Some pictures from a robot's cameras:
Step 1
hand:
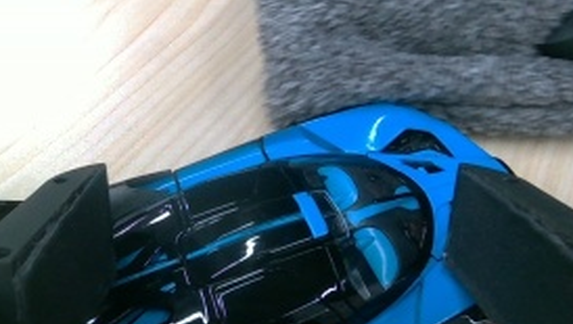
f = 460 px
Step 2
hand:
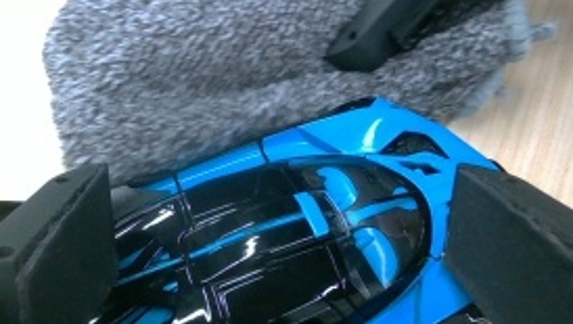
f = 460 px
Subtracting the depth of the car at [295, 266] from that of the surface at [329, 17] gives 0.04 meters.
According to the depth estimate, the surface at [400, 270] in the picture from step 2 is 0.11 meters from the camera.
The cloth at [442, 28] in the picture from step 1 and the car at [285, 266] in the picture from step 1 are 0.09 meters apart.
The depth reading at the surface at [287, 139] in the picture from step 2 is 0.13 meters.
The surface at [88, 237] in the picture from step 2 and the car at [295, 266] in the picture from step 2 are 0.04 meters apart.
